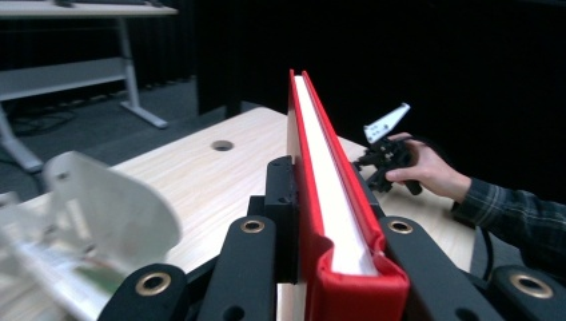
(1) Is the surface at (123, 179) or is the surface at (398, 210) the farther one from the camera?
Solution: The surface at (398, 210)
(2) Given the surface at (279, 210) and the surface at (243, 206), return the one farther from the camera.
Solution: The surface at (243, 206)
(3) From this vantage point, how far off is the surface at (251, 170)?
Solution: About 23.2 inches
(4) How far into the scene is the surface at (212, 157), counting from the camera?
Solution: About 24.1 inches
(5) dist the surface at (266, 75) to the surface at (212, 157)?
Solution: About 50.3 inches
(6) Camera distance of the surface at (266, 75)?
Solution: About 70.1 inches
